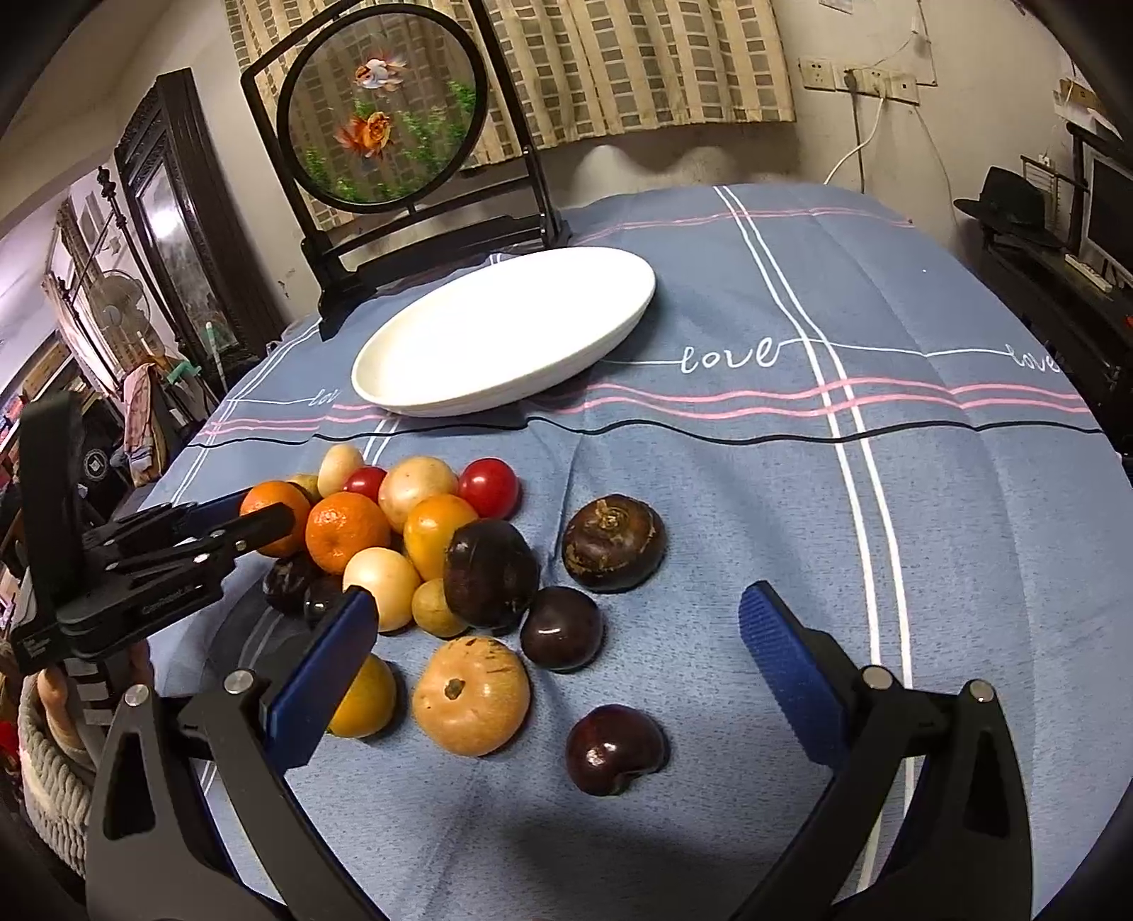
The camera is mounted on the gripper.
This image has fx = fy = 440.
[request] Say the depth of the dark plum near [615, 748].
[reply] About 0.111 m
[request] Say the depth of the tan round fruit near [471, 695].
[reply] About 0.129 m
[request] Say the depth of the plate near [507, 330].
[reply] About 0.359 m
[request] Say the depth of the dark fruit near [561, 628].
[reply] About 0.146 m
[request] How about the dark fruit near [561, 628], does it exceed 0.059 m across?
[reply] No
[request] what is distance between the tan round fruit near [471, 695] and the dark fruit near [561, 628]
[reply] About 0.040 m
